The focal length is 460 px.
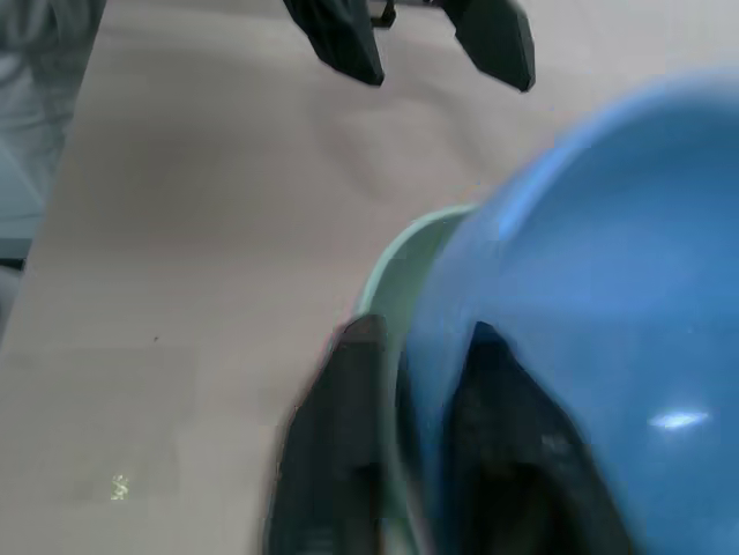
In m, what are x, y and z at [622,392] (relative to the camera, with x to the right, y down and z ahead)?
(0.077, 0.034, 0.134)

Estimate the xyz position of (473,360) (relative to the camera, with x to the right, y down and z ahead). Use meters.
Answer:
(0.016, 0.012, 0.066)

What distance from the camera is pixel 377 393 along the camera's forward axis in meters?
0.063

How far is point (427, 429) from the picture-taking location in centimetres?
6.8

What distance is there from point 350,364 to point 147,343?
14.8 cm

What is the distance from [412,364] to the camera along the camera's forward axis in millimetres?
74

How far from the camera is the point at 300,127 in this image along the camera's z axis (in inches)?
9.91

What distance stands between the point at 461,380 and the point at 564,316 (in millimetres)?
74

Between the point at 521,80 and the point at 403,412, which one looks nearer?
the point at 403,412

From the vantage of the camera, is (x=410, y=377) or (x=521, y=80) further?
(x=521, y=80)

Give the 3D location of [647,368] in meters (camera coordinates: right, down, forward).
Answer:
(0.084, 0.027, 0.134)

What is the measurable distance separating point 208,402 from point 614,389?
14.6 cm

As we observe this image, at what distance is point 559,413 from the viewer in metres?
0.062

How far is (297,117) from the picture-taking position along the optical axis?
254 mm

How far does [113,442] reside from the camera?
0.551 feet

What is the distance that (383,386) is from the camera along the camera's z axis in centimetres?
6.5

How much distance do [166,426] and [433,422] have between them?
14.3 centimetres

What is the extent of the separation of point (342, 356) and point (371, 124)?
0.221 metres

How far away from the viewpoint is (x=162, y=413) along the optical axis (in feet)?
0.580
